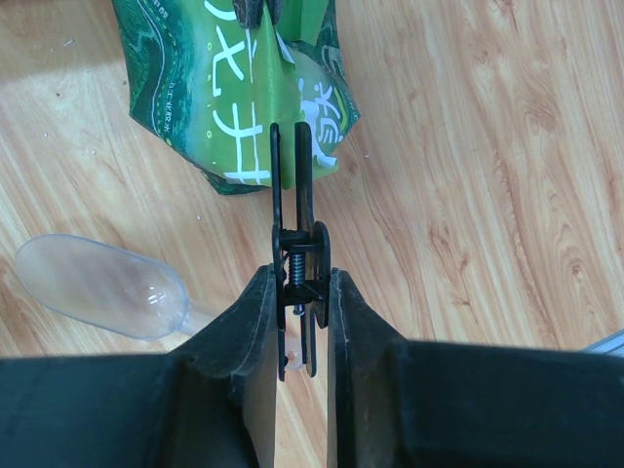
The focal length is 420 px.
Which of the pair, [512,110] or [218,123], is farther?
[512,110]

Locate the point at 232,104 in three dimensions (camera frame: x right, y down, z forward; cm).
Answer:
(-3.5, -5.7, 18.4)

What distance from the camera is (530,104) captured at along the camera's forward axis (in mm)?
395

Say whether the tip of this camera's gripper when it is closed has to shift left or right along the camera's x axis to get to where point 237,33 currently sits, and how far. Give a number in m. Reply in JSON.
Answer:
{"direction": "left", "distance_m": 0.022}

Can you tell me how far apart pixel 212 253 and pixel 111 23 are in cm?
19.5

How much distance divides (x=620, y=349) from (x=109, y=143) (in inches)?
21.90

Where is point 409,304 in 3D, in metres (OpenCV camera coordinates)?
(0.090, 0.066, 0.394)

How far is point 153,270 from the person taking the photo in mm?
339

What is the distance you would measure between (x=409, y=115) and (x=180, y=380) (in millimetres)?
368

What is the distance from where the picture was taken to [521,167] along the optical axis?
40.0cm

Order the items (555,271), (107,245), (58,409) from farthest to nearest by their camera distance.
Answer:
(555,271), (107,245), (58,409)

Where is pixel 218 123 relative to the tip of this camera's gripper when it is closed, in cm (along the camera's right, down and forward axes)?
(-3.3, -6.8, 4.3)

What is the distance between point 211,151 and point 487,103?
29.2 cm

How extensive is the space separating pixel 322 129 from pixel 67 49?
0.24 meters

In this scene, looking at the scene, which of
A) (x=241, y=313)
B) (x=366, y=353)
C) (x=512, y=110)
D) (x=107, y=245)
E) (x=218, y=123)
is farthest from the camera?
(x=512, y=110)

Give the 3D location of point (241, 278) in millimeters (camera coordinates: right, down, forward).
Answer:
(-61, 38, 360)

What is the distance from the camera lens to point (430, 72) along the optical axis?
372 millimetres

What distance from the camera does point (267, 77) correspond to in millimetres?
163

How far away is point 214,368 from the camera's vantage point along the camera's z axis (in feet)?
0.23

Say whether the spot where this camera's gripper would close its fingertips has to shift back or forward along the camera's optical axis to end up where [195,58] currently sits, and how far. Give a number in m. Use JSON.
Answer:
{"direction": "forward", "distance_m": 0.051}

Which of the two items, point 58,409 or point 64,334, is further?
point 64,334

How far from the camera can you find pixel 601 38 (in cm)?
40.1

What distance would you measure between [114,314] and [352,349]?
31.1 centimetres

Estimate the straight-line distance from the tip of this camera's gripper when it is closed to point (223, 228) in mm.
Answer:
214

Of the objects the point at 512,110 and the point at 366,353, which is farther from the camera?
the point at 512,110

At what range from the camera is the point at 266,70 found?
0.16 metres

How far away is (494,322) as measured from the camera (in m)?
0.41
